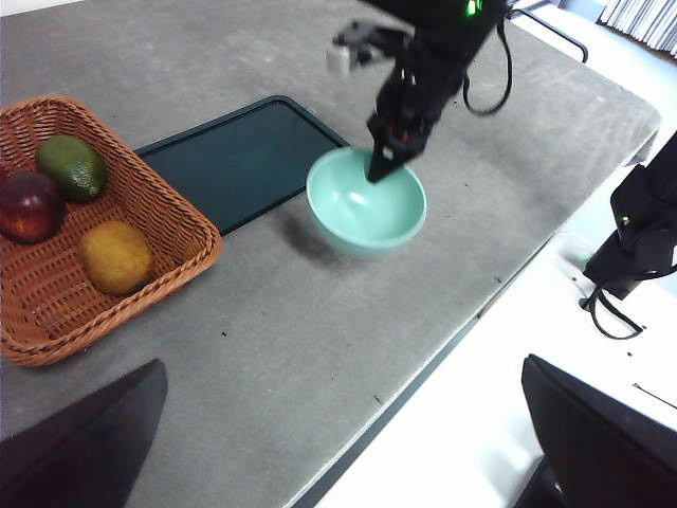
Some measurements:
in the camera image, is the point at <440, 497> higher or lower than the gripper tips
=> lower
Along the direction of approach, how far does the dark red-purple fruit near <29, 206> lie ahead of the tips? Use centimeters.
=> 32.0 centimetres
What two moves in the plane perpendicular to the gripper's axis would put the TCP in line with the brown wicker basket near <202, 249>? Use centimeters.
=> left: 13.5 centimetres, then down: 8.1 centimetres
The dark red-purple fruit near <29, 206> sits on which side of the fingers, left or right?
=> left
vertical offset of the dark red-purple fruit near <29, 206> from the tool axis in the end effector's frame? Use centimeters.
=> down: 4.2 centimetres
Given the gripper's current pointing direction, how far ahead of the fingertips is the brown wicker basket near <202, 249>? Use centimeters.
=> 31.6 centimetres
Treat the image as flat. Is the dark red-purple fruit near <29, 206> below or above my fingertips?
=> above
